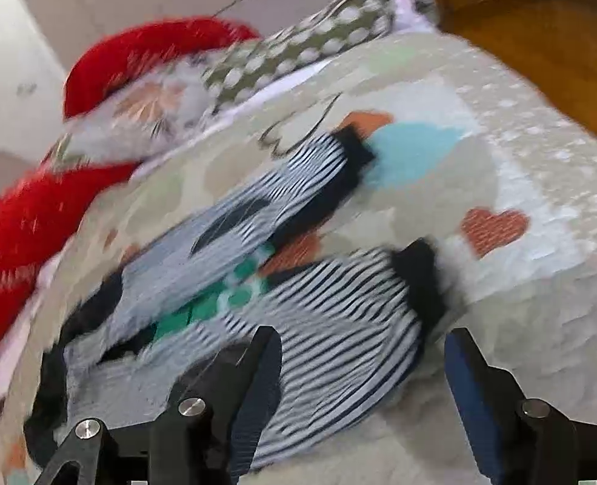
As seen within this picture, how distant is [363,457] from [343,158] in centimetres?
22.4

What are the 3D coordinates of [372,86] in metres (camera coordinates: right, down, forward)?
(0.088, -0.197, 0.434)

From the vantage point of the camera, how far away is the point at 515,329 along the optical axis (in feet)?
0.528

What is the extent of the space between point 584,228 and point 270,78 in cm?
64.1

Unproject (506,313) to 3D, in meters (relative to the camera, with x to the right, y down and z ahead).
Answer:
(0.107, 0.038, 0.170)

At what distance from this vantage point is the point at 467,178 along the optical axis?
25.1 cm

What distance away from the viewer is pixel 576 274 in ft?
0.529

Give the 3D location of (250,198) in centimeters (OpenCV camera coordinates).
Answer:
(-5.2, -4.7, 39.8)

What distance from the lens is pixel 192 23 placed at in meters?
0.876

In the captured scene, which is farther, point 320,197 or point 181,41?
point 181,41

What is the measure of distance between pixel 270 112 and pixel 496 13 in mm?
2244

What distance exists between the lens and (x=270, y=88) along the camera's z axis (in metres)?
0.684

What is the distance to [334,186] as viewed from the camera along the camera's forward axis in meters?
0.299

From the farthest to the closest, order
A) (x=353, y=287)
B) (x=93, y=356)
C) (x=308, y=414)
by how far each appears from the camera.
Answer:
(x=93, y=356) > (x=353, y=287) > (x=308, y=414)

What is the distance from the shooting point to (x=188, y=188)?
0.535 m

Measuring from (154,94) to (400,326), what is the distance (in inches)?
32.73

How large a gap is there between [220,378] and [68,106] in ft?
3.095

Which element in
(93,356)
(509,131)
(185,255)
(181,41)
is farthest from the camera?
(181,41)

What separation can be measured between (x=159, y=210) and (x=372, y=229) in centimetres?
37.8

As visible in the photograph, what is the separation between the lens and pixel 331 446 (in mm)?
172

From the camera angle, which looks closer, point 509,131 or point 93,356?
point 509,131

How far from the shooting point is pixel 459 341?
100 millimetres

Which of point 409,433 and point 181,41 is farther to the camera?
point 181,41
